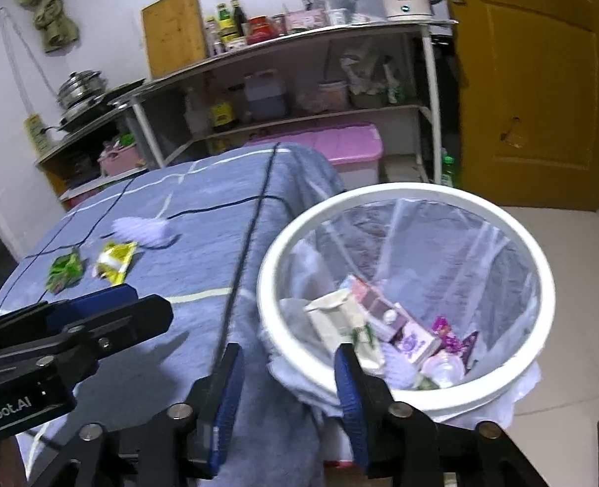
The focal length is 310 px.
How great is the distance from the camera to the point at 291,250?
0.281 metres

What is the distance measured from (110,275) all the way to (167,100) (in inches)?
44.28

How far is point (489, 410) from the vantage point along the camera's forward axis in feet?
0.502

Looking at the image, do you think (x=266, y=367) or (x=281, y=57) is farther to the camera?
(x=281, y=57)

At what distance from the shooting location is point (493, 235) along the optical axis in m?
0.254

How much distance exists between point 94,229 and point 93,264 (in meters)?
0.141

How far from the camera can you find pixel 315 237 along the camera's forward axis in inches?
12.09

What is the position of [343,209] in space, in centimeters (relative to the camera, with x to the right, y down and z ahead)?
(4.6, -3.7, 31.8)

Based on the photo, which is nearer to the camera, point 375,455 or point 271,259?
point 375,455

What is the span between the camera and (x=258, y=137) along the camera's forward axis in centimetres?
128.3

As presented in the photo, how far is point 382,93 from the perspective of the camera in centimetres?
105.5

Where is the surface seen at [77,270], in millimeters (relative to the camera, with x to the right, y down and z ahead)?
(-291, 27, 323)

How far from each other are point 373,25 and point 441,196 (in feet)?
2.289

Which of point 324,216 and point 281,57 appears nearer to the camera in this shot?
point 324,216

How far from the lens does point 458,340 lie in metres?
0.291

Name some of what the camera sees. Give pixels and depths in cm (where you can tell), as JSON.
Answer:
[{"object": "white-rimmed bin", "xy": [447, 399], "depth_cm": 13.5}, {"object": "purple packet", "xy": [413, 340], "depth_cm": 29.0}, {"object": "clear bag", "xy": [462, 261]}]

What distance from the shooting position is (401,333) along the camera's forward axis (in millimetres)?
306

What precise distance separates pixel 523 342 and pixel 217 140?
1.407m
